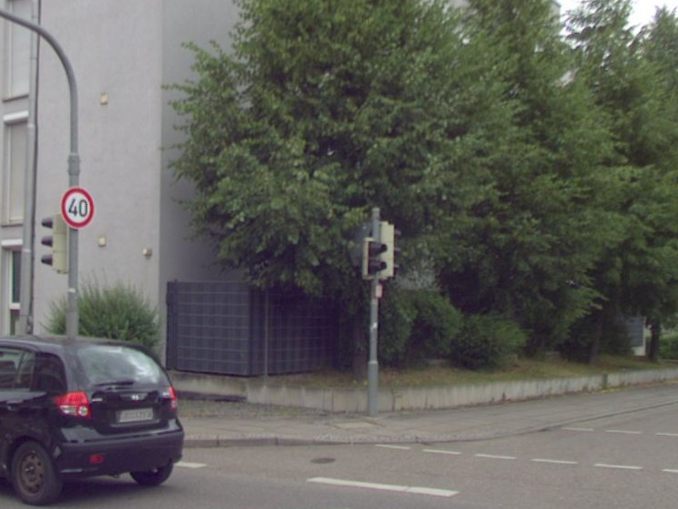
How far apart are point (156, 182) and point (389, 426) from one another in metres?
6.42

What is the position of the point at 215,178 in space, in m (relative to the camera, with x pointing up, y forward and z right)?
(1.31, 15.98, -2.19)

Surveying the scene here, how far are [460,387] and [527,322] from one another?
730cm

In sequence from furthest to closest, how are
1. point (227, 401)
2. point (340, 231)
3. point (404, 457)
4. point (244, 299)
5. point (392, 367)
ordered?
point (392, 367), point (244, 299), point (340, 231), point (404, 457), point (227, 401)

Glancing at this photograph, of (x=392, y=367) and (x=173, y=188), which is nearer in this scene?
(x=173, y=188)

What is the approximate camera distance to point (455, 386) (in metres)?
17.4

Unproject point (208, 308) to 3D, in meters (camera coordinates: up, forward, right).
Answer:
(-0.96, 16.38, -2.39)

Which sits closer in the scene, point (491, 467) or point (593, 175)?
point (491, 467)

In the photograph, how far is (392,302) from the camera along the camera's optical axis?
16763 mm

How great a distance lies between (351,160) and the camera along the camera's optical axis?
1574 cm

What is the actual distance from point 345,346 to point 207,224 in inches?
148

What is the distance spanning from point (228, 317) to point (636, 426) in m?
6.99

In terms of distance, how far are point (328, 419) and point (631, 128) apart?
16.3m

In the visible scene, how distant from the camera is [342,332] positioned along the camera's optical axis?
60.8ft

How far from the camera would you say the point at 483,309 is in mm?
24326

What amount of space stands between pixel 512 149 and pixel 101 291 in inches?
334

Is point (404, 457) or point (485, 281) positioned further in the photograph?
point (485, 281)

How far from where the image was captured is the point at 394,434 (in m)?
13.2

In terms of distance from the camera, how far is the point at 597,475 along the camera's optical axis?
9708 millimetres

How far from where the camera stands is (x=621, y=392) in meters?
24.9

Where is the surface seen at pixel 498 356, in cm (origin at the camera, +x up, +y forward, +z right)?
(-221, 2091, 348)

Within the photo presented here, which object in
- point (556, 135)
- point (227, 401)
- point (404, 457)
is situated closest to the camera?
point (227, 401)

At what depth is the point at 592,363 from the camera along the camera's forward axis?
27.5m
